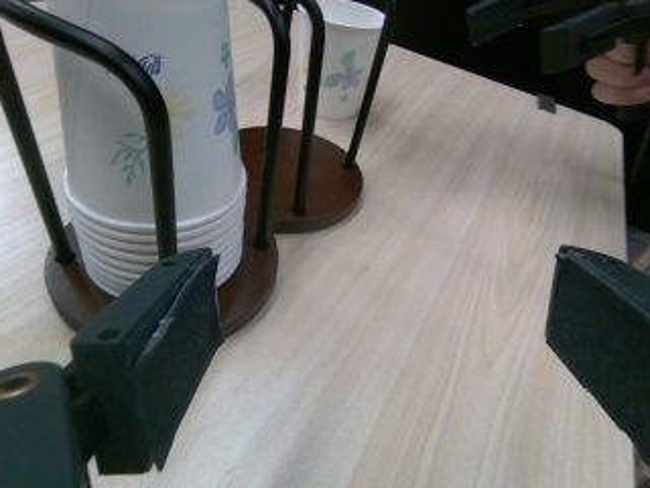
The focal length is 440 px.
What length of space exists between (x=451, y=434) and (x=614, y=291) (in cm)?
13.3

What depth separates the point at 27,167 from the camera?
0.166 m

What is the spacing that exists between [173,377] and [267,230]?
6.05 inches

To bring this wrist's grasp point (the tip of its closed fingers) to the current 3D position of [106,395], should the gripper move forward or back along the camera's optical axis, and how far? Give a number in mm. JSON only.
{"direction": "back", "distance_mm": 50}

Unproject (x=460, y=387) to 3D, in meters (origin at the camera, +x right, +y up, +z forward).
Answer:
(0.063, -0.067, 0.203)

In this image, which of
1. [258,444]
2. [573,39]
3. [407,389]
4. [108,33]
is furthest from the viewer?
[573,39]

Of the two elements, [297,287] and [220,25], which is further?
[297,287]

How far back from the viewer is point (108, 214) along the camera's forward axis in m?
0.164

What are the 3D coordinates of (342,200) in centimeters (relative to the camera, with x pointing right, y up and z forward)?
(1.1, 2.7, 27.7)

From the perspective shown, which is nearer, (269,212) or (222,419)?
(222,419)

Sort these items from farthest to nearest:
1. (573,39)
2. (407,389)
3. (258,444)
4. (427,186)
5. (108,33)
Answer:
1. (427,186)
2. (573,39)
3. (407,389)
4. (258,444)
5. (108,33)

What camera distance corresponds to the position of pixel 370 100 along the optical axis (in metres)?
0.272

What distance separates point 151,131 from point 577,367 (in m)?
0.116

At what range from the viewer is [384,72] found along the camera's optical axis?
0.483 meters

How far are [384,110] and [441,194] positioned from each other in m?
0.129

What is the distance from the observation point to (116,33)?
5.02 inches

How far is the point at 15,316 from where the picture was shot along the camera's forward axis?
195 mm

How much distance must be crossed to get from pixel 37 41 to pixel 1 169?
199mm

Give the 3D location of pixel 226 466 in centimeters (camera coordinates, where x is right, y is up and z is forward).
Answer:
(-3.6, -8.2, 16.3)

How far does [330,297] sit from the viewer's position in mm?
231

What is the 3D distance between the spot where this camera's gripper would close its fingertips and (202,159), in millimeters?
84

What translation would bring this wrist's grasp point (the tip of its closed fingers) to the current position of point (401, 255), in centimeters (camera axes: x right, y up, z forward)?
(3.2, 0.1, 15.2)

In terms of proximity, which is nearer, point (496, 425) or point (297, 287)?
point (496, 425)

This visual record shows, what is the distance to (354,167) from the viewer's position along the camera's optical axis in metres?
0.307

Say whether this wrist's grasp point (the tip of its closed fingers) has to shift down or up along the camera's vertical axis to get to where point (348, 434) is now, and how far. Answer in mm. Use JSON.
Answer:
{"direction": "down", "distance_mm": 70}

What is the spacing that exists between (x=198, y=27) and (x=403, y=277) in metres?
0.165

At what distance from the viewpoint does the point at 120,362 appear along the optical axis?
0.062 m
